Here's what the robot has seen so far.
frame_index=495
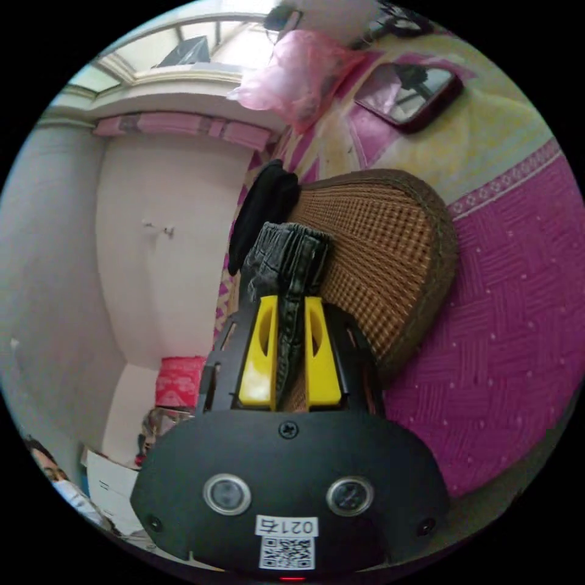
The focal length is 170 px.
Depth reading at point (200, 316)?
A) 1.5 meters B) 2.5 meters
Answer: B) 2.5 meters
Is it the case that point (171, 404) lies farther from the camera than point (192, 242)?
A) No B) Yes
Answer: B) Yes
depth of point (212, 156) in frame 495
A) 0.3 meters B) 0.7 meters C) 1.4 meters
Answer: C) 1.4 meters
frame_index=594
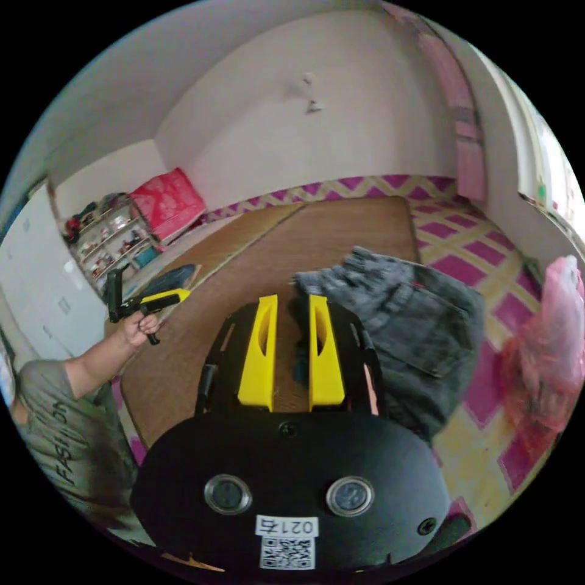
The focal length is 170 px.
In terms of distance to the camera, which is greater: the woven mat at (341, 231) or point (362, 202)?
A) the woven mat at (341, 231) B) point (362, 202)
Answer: B) point (362, 202)
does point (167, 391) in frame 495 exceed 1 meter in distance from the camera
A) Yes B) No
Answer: A) Yes
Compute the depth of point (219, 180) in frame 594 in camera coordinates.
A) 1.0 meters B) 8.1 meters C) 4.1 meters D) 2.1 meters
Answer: D) 2.1 meters
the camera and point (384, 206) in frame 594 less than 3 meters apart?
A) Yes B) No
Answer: A) Yes
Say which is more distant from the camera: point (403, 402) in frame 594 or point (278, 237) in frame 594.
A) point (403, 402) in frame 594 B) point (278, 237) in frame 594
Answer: B) point (278, 237) in frame 594
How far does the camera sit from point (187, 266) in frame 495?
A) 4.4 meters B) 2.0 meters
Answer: B) 2.0 meters
